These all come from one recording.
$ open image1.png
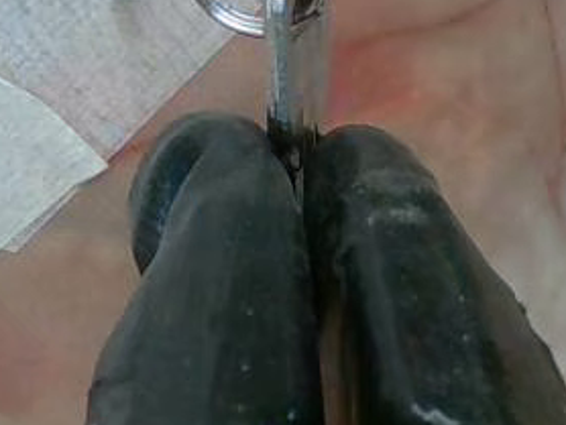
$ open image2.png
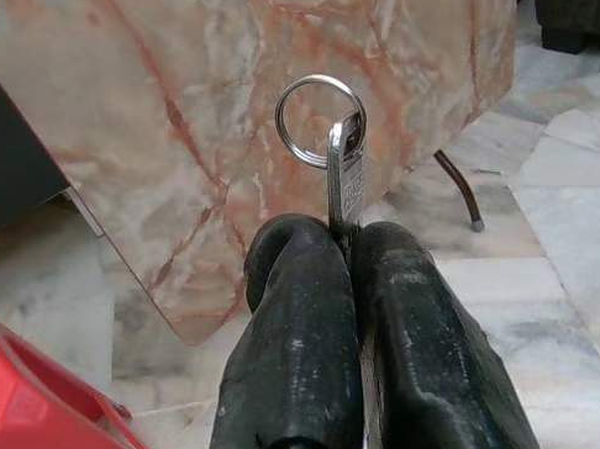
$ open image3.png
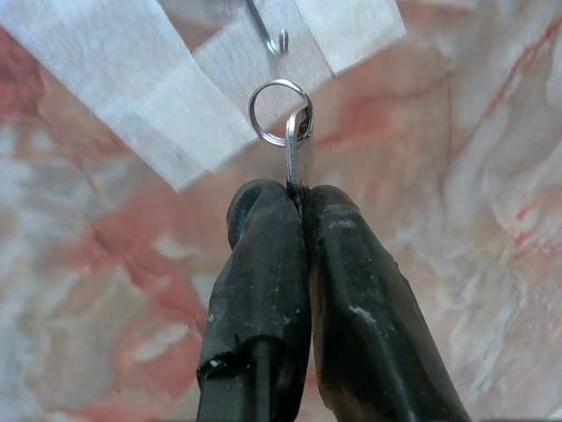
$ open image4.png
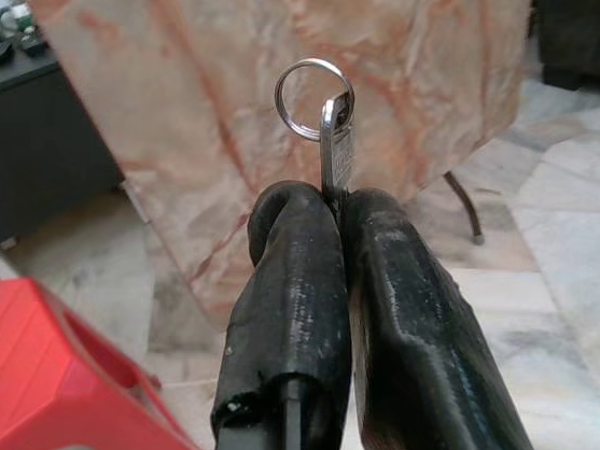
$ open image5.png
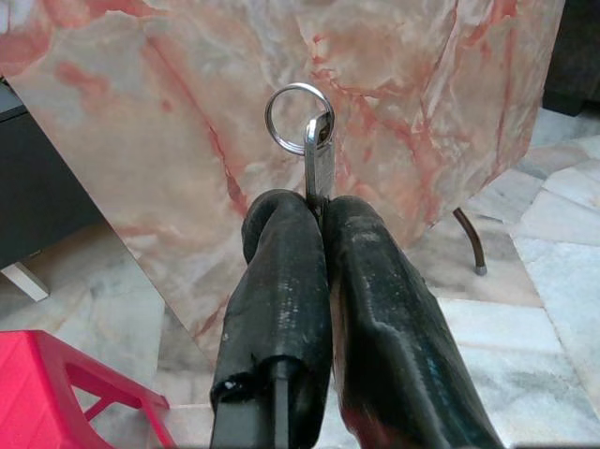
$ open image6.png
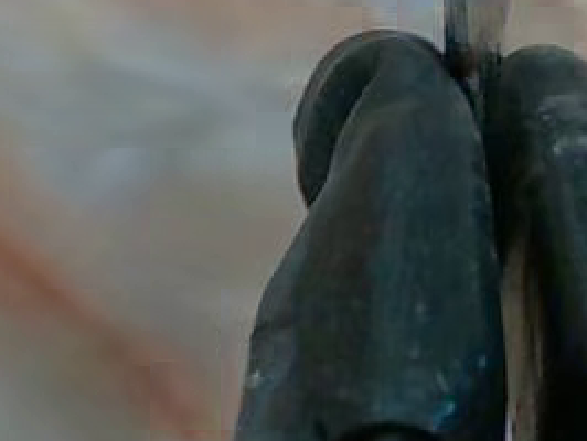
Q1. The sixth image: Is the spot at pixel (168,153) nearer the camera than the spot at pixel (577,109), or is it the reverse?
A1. The spot at pixel (577,109).

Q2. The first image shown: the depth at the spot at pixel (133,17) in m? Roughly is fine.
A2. Around 0.13 m.

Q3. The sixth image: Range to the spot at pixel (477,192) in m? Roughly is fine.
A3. Around 0.07 m.

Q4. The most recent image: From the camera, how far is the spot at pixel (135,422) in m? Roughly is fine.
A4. Around 0.26 m.

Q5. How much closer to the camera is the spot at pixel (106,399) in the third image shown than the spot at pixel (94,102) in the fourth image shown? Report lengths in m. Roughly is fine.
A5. 0.31 m.

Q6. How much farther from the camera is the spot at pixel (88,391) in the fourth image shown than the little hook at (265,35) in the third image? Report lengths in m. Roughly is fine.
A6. 0.39 m.

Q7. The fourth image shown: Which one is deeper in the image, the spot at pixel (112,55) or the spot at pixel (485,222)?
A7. The spot at pixel (485,222).

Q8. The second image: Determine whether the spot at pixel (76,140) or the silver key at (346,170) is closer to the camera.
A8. The silver key at (346,170).

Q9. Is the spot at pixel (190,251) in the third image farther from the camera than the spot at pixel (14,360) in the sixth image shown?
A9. No.

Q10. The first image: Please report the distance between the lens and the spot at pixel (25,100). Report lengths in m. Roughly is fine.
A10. Around 0.13 m.

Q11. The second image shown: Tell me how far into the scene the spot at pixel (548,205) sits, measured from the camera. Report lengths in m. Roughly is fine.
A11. Around 1.11 m.

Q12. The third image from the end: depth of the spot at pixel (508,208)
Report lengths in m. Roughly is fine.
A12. Around 1.15 m.

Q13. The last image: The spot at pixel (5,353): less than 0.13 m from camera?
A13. No.

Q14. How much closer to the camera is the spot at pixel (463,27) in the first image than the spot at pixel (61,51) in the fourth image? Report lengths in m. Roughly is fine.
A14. 0.27 m.

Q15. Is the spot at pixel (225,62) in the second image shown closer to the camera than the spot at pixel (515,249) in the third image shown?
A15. No.

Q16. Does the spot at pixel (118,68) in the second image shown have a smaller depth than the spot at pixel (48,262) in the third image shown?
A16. No.

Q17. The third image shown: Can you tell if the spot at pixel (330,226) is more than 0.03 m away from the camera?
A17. Yes.

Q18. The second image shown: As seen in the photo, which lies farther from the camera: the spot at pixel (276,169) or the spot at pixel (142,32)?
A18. The spot at pixel (276,169).

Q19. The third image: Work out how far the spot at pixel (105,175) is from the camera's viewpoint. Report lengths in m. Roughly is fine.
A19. Around 0.12 m.

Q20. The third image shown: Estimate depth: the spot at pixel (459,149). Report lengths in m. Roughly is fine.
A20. Around 0.19 m.

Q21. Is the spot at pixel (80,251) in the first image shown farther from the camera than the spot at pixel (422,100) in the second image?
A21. No.

